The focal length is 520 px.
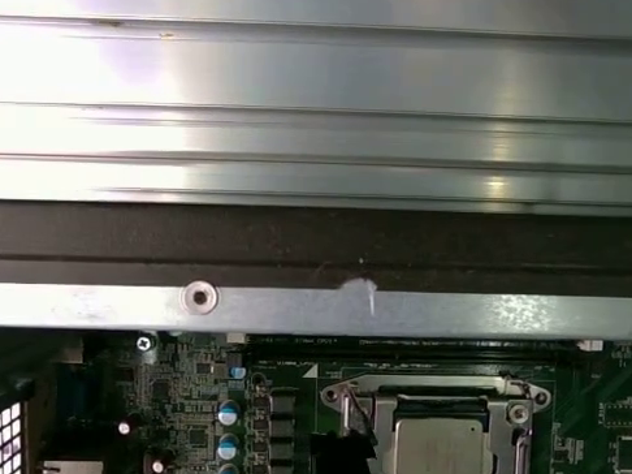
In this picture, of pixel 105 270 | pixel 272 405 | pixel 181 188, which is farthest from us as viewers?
pixel 181 188

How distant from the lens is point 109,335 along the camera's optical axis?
219 millimetres

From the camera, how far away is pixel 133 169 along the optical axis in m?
0.238

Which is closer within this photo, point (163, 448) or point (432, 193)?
point (163, 448)

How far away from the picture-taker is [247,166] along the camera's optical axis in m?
0.241

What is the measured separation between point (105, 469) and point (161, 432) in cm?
2.9

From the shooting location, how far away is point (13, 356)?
13.5 cm

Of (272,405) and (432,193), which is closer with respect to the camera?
(272,405)

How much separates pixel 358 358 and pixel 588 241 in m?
0.156

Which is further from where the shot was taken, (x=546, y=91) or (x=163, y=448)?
(x=546, y=91)

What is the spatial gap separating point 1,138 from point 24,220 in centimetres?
19.5

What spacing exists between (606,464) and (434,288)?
21.6 cm

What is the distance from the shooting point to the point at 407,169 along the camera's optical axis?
0.244m

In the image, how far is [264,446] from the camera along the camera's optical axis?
222mm

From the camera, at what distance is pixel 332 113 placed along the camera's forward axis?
24.3 centimetres

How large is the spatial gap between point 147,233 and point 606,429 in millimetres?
238

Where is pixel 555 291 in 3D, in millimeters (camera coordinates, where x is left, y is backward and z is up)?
(-36, -77, -8)

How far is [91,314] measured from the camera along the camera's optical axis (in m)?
0.074

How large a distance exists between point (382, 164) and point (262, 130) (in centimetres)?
5.9

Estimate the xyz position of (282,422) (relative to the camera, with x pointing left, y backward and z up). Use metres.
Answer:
(0.014, -0.216, -0.079)

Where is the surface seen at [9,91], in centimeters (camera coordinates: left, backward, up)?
(14.0, -23.3, 6.6)

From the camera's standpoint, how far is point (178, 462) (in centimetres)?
22.1

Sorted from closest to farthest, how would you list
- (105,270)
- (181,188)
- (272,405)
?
(105,270)
(272,405)
(181,188)
